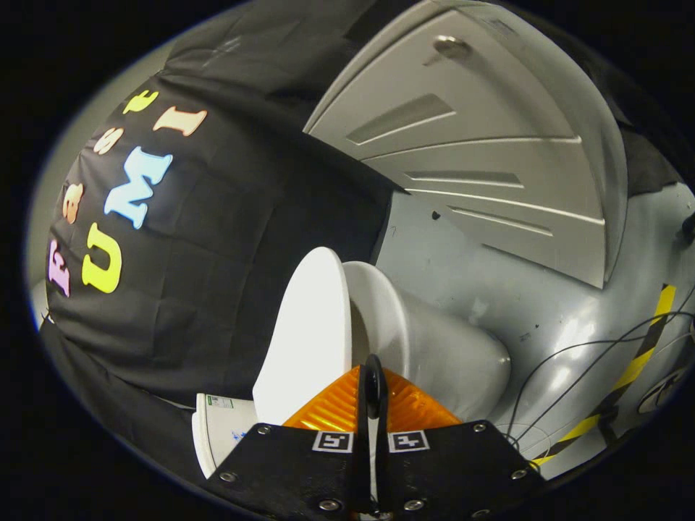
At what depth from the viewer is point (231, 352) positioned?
0.910 m

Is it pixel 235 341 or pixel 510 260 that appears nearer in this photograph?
pixel 510 260

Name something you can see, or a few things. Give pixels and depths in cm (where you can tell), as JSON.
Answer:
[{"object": "toilet bowl", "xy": [441, 354]}, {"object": "grey panelled door", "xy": [478, 152]}, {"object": "black cloth wall", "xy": [224, 253], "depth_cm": 84.9}, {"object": "toilet lid", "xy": [308, 333]}]

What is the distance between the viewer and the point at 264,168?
850 mm

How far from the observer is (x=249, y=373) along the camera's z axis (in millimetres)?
955

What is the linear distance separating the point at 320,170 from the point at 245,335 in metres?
0.876

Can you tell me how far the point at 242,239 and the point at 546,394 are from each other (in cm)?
107.1

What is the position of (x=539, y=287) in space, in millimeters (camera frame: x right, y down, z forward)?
(407, 63, 383)

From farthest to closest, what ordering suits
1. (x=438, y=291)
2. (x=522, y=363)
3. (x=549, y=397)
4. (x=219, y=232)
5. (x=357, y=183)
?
(x=357, y=183) → (x=219, y=232) → (x=438, y=291) → (x=522, y=363) → (x=549, y=397)

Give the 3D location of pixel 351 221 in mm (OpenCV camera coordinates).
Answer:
(15, -203, 1052)

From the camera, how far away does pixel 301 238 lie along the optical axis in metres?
0.970

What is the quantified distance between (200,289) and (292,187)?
605mm

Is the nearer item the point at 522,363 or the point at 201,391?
the point at 522,363

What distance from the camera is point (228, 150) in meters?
0.771

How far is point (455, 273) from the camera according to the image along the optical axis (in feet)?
1.951

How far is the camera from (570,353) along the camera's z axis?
25.6 centimetres

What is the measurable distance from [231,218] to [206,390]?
94.3 cm

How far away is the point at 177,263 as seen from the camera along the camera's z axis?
771 millimetres
